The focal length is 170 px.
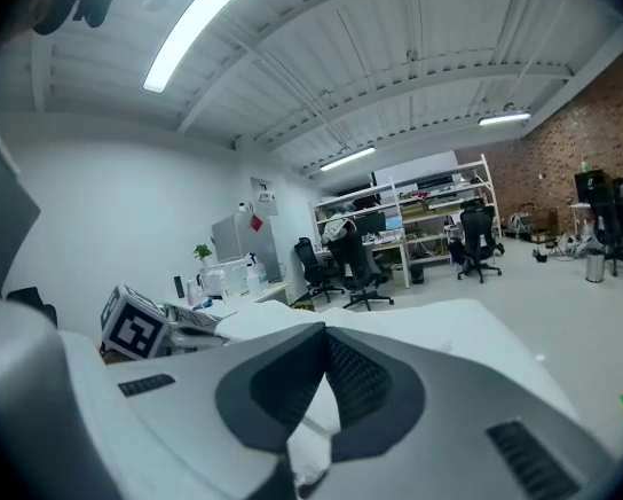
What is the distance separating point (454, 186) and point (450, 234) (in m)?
0.990

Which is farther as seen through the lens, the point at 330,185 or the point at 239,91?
the point at 330,185

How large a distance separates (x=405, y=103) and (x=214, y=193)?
10.137ft

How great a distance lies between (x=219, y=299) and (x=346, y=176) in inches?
151.51

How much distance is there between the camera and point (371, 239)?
300.7 centimetres

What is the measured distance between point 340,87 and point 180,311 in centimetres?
308.7

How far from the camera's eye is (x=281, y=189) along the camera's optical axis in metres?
2.860

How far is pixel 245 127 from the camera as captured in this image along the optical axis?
212.0 centimetres

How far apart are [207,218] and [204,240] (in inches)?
10.68

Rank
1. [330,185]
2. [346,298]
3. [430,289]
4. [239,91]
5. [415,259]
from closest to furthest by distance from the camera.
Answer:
[239,91] → [430,289] → [346,298] → [415,259] → [330,185]

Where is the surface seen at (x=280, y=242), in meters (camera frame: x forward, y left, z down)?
(2.659, 0.492, -0.114)

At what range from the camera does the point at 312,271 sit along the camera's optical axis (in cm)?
274.6

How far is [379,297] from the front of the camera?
6.984ft

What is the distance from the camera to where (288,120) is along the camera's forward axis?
2162 millimetres

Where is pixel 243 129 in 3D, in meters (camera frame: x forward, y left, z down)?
(2.126, 1.033, -1.760)

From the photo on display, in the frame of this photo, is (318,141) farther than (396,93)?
Yes

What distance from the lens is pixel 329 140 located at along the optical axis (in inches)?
113.90

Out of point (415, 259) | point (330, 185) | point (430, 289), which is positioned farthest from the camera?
point (330, 185)

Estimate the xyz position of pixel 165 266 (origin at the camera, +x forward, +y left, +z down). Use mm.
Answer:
(1434, 1443, 177)

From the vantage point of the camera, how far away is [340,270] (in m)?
2.105

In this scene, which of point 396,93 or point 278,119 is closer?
point 396,93

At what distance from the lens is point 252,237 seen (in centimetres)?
182.3

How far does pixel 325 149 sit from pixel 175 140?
8.827 ft
